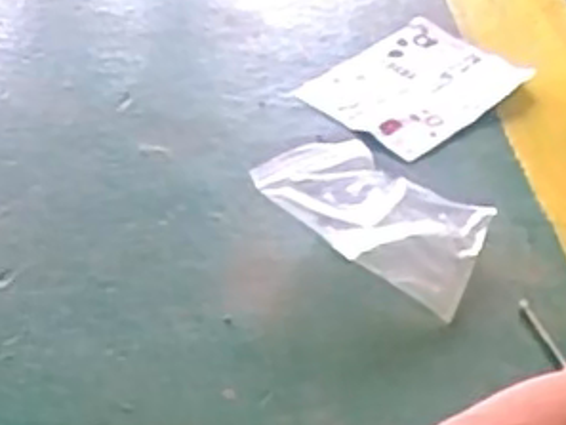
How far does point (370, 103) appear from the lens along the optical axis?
981 mm

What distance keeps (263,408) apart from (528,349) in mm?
200

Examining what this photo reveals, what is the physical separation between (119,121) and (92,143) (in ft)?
0.12

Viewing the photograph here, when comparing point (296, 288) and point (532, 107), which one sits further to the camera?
point (532, 107)

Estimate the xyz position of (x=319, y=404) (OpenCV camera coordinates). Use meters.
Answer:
(0.024, 0.129, 0.723)

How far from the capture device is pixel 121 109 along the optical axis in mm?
948

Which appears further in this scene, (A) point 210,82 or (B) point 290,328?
(A) point 210,82

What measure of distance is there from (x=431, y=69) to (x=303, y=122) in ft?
0.47

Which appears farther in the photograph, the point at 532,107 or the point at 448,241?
the point at 532,107

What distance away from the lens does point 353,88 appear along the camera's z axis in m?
1.00

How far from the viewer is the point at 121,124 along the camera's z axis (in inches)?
36.94

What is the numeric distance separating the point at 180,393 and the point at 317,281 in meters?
0.14

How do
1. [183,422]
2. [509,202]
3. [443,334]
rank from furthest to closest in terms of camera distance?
1. [509,202]
2. [443,334]
3. [183,422]

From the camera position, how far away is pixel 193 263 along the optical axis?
0.82 m

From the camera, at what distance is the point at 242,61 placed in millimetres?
1016

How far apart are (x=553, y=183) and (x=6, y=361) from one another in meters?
0.47

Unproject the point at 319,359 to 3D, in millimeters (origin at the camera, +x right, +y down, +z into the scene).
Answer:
(25, 101, 750)

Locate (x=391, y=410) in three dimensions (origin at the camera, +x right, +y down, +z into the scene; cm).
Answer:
(7.3, 13.4, 73.4)

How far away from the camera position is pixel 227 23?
1060 mm

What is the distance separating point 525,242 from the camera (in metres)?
0.87

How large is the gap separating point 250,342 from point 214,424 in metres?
0.08

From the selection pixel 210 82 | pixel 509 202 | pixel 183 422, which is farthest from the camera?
pixel 210 82

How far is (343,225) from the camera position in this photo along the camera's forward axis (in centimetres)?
83.9
